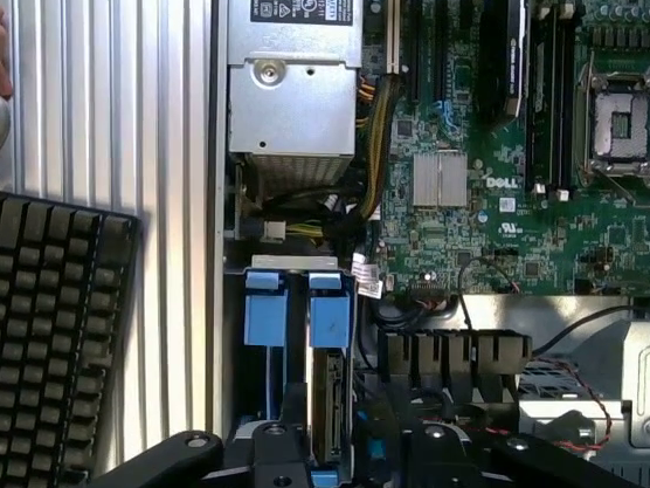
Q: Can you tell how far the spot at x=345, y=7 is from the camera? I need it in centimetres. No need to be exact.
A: 23 cm
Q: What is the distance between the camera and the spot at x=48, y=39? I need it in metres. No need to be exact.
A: 0.39 m
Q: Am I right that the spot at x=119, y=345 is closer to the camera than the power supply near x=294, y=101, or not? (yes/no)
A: no
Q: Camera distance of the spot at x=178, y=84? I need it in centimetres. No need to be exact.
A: 39 cm
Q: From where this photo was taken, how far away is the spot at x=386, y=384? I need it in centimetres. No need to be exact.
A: 31 cm
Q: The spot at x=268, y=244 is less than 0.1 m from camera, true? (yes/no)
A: no
